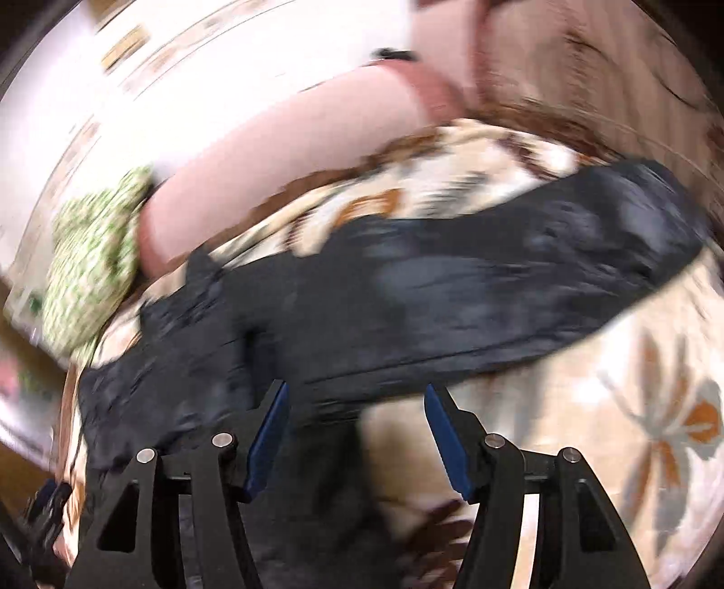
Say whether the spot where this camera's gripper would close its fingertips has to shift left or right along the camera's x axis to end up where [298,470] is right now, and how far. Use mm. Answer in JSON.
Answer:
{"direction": "left", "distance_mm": 41}

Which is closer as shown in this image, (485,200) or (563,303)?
(563,303)

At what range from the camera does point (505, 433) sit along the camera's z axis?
151mm

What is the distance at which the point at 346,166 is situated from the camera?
1.531 feet

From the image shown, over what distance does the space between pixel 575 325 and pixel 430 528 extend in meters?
0.162

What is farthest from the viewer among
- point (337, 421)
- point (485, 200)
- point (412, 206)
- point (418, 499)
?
point (412, 206)

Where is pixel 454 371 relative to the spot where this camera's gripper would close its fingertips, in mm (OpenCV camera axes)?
(60, 1, 38)

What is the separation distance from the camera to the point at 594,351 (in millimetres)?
145

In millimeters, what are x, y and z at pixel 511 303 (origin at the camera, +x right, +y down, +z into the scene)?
(102, -6, 165)

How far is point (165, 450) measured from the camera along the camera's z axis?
0.712 feet

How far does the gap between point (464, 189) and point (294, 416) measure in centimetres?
34.0

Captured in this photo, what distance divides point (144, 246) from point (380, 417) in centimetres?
62.7

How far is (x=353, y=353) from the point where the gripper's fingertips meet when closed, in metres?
0.063

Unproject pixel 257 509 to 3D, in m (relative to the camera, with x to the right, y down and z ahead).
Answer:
(-0.071, 0.139, 0.152)

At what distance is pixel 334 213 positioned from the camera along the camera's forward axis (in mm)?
424

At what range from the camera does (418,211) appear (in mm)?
338

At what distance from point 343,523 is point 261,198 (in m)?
0.514

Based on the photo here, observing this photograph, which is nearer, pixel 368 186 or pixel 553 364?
pixel 553 364

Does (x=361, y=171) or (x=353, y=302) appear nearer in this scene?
(x=353, y=302)

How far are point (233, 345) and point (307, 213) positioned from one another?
30.6 centimetres

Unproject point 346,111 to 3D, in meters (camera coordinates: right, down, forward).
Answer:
(-0.022, -0.389, 0.437)

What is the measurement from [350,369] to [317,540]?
4.74 inches

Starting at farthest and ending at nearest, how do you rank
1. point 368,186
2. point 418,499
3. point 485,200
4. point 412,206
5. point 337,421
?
point 368,186, point 412,206, point 485,200, point 337,421, point 418,499

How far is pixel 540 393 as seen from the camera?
15.0 centimetres

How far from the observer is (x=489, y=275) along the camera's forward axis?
0.575ft

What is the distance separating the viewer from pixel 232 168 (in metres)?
0.453

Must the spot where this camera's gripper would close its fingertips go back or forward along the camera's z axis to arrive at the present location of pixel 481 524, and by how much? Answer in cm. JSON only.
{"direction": "back", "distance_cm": 8.5}
